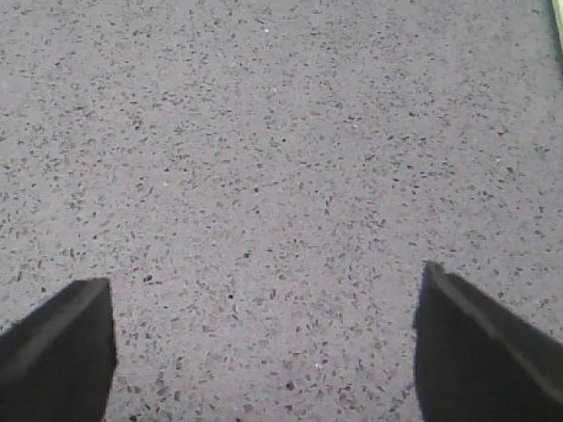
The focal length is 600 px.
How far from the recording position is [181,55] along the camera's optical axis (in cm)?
30.4

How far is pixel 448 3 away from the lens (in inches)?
13.96

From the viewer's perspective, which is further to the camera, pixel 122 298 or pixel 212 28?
pixel 212 28

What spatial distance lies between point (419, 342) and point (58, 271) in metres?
0.162

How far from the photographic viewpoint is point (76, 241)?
0.790ft

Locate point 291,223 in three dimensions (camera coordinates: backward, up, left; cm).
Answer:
(-25.8, -0.5, -0.4)

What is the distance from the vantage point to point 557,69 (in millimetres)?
332

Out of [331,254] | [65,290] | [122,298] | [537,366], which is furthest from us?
[331,254]

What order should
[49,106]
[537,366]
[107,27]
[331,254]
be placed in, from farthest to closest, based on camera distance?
[107,27] → [49,106] → [331,254] → [537,366]

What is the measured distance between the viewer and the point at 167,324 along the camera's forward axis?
0.746 ft

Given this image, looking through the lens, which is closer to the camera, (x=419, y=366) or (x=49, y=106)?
(x=419, y=366)

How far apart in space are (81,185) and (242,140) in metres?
0.074

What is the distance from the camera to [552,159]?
29.6 centimetres

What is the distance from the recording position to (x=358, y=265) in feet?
0.824

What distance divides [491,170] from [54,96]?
20.9 cm

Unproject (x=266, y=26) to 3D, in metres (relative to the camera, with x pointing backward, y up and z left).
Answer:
(-0.325, 0.101, 0.008)

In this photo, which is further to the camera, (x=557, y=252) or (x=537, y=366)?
(x=557, y=252)

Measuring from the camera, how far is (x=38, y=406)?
0.084 metres

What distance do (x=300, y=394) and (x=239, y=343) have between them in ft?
0.093

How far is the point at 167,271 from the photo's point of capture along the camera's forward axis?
0.239m

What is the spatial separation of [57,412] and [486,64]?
29.9 cm

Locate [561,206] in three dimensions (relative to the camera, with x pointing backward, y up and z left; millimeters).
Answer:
(-281, 3, -127)

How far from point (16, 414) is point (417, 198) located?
0.718 ft
